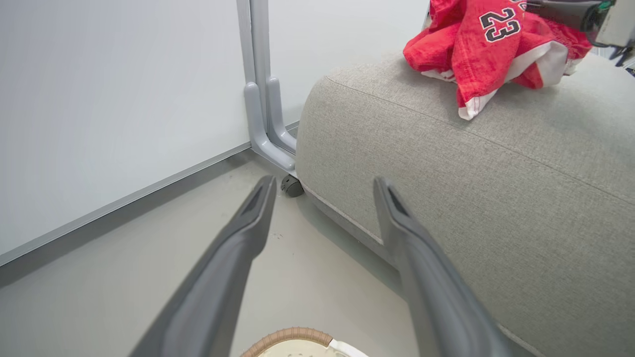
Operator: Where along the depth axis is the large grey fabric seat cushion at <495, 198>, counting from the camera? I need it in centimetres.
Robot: 25.7
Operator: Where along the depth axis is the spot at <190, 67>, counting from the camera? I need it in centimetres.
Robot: 46.6
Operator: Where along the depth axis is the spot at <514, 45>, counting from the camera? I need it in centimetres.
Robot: 24.2
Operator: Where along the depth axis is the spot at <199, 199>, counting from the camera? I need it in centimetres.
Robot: 59.4
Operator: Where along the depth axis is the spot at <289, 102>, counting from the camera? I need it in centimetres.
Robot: 72.4
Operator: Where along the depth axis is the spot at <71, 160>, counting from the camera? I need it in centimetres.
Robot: 38.5
